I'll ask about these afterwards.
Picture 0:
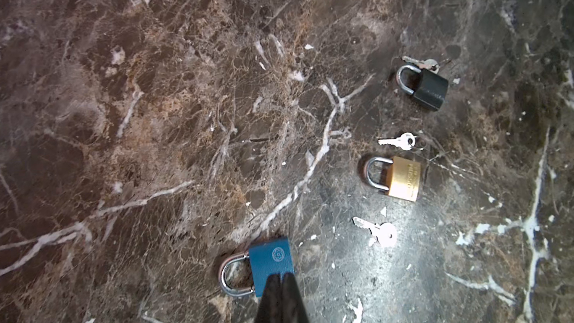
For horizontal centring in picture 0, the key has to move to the left.
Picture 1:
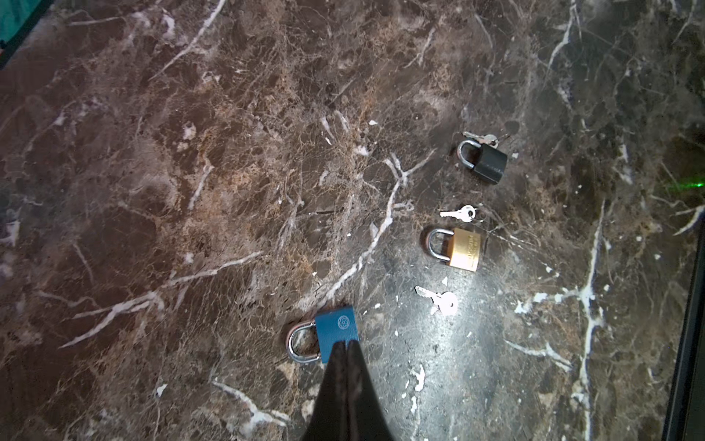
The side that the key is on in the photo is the right.
